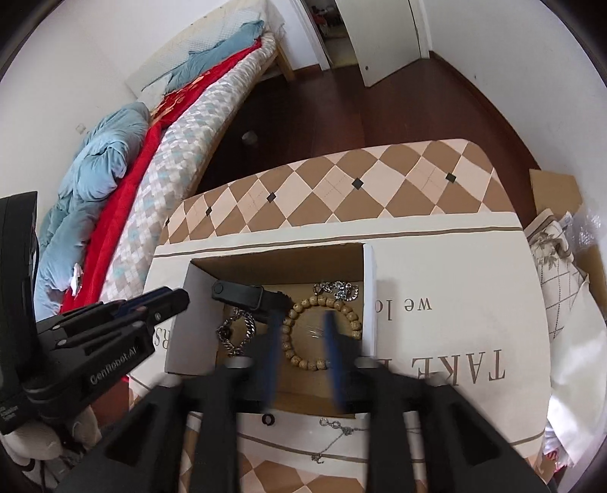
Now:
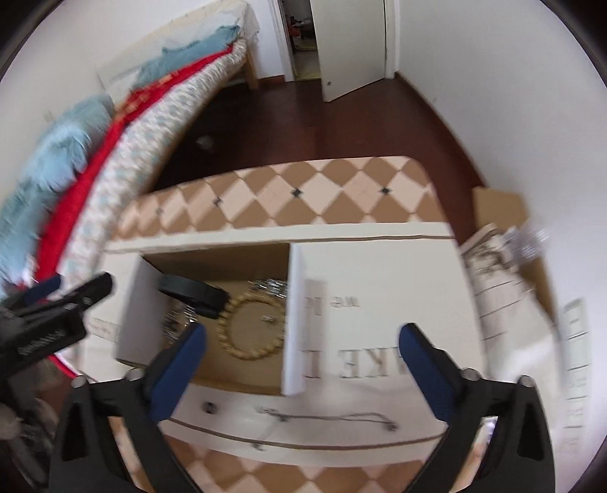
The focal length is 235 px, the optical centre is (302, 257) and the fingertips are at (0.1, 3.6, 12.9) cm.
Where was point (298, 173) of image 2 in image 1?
[357, 162]
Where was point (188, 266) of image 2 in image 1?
[243, 270]
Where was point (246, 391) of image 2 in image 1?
[310, 403]
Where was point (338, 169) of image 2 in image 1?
[398, 156]
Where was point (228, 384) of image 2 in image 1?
[291, 396]
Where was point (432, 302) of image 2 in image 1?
[506, 302]
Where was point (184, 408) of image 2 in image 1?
[244, 420]
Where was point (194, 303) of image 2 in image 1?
[252, 311]
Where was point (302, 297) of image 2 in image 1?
[374, 301]
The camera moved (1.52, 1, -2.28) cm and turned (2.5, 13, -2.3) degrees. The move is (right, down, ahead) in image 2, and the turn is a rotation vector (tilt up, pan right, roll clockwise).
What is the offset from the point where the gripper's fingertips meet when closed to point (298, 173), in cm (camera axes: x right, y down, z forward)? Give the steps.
Match in image 1: (357, 162)
Lens distortion: small
Without the rotation = (357, 162) rotated by (-2.5, -13, 2.3) degrees = (306, 177)
Disparity in x = 306 − 298 = 8 px, too small to triangulate
Depth by eye ≈ 33.0 cm
Right of the camera ≈ -0.6 cm
Down from the camera ≈ -12.5 cm
From the fingertips = (right, down, depth) − fingertips = (-0.6, -12.5, 33.0) − (0.1, 3.6, 12.9) = (-0.7, -16.1, 20.1) cm
Would the fingertips close on that exact spot? no
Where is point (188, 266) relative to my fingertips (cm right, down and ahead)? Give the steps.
Match in image 1: (243, 270)
Lens distortion: small
Without the rotation = (243, 270) rotated by (-2.5, -13, 2.3) degrees = (181, 278)
Disparity in y = 278 − 266 = 12 px
Pixels from centre = 278 − 257 = 21 px
Depth = (focal length × move down − pixels from centre × move ahead) ÷ disparity = (235 × 1 − 21 × (-2.28)) ÷ 12 = (235 − (-47.88)) ÷ 12 = 282.88 ÷ 12 = 23.6 cm
Right of the camera ≈ -12.5 cm
Down from the camera ≈ 1.0 cm
From the fingertips = (right, down, depth) − fingertips = (-12.5, 1.0, 23.6) − (0.1, 3.6, 12.9) = (-12.6, -2.6, 10.7) cm
Would the fingertips close on that exact spot? no
